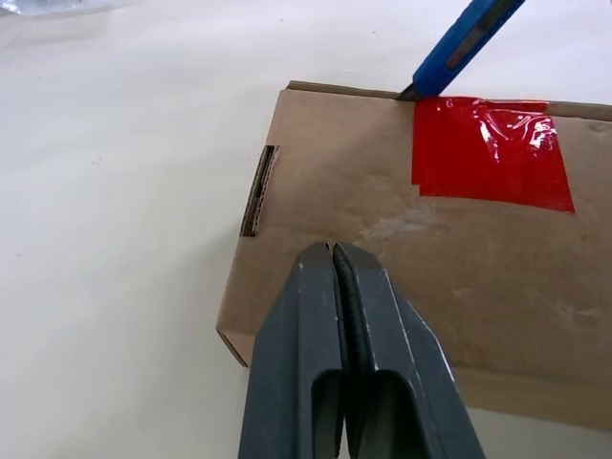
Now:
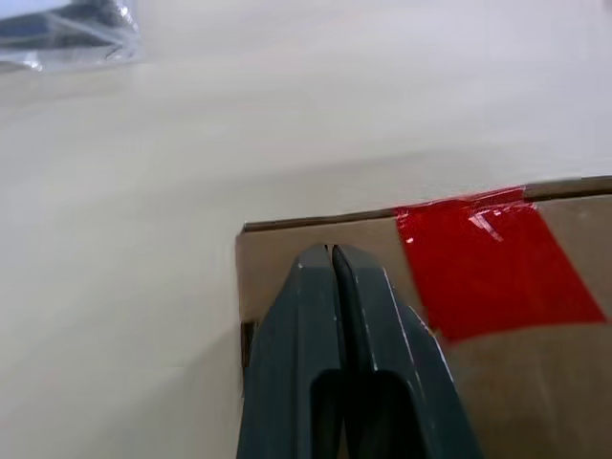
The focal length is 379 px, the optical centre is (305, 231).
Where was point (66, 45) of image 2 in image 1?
out of view
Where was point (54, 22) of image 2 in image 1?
out of view
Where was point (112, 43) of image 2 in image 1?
out of view
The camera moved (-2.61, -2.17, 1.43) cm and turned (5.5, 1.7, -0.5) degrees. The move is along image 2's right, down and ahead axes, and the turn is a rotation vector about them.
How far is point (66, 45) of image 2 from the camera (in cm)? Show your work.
Match in image 1: out of view, so can't triangulate
Depth by eye ≈ 25.1 cm
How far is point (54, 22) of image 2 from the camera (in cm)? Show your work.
Match in image 1: out of view, so can't triangulate
Depth by eye ≈ 26.1 cm
